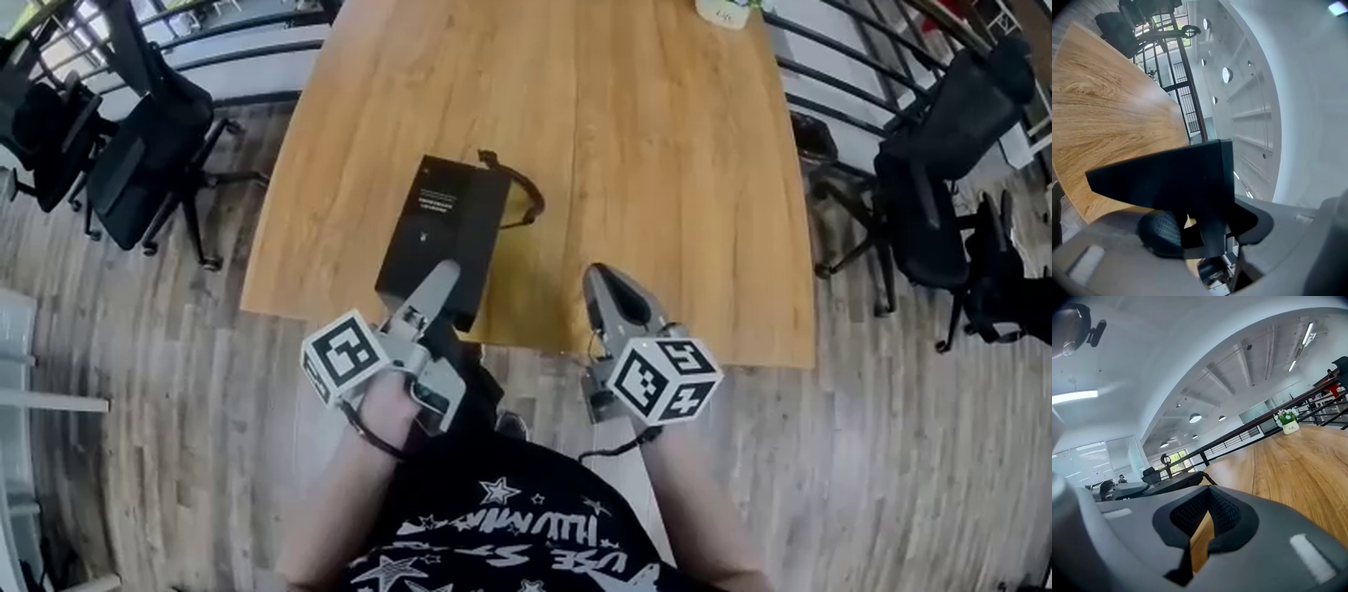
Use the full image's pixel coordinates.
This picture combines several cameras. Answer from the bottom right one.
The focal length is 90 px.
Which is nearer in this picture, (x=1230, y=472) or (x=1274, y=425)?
(x=1230, y=472)

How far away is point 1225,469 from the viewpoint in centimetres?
56.8

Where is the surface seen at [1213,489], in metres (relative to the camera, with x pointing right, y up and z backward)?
(0.015, -0.053, -0.092)

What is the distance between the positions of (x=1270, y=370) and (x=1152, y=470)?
568.3cm

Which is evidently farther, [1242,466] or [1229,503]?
[1242,466]

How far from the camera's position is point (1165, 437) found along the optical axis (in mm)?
4670

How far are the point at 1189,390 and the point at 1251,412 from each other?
344.2 centimetres

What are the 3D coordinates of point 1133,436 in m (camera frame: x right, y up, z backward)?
(-2.026, 0.231, -2.356)

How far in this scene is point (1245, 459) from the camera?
1.762 ft

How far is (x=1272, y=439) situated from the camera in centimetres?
57.2

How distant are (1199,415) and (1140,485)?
294.0cm

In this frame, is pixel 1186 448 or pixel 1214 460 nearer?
pixel 1214 460

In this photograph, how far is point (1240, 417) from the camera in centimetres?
436.3

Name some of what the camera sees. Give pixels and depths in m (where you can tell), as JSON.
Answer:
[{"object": "phone", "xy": [1167, 484], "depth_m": 0.203}, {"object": "plant", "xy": [1289, 419]}]

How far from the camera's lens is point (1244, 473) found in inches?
15.06

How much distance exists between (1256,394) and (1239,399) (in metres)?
0.938

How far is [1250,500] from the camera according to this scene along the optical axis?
6.2 cm

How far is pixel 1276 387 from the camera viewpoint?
9.336 ft
